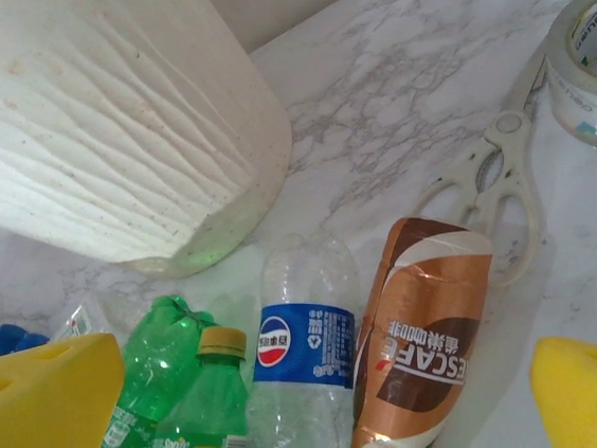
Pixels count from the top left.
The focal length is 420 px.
Relative to my fingers, the brown bottle at <424, 332> is on my right.
In the pointing direction, the distance still to close between the jaws and the brown bottle at <424, 332> is 8.1 cm.
